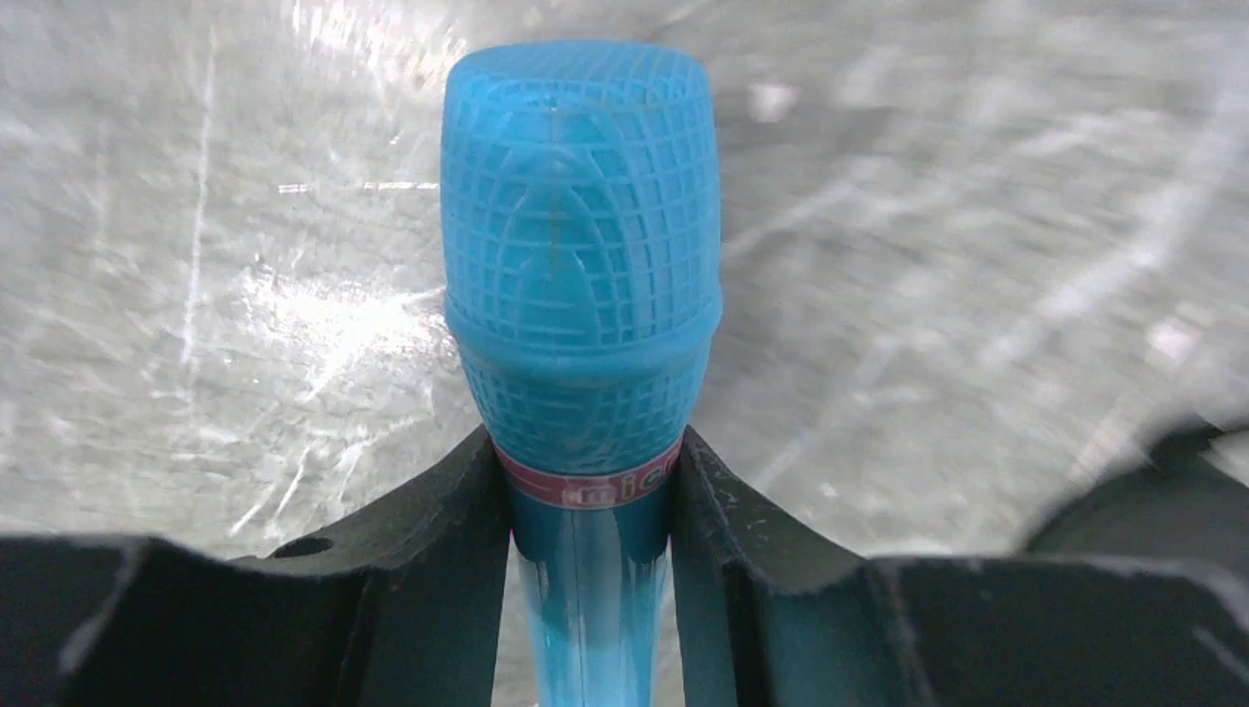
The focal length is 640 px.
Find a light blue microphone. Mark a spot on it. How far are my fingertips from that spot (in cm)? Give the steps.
Where the fingertips would meet: pixel (596, 432), depth ≈ 14.9 cm
Light blue microphone: pixel (579, 124), depth ≈ 7.9 cm
Ahead = object depth - fingertip depth = 7.9 - 14.9 = -7.0 cm
Right of the fingertips ≈ 0.1 cm
Down from the fingertips ≈ -4.6 cm
Total distance = sqrt(ahead^2 + right^2 + down^2) = sqrt((-7.0)^2 + 0.1^2 + (-4.6)^2) = 8.4 cm
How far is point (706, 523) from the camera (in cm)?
9.0
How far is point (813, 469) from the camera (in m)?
0.23
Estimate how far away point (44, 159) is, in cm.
15.9
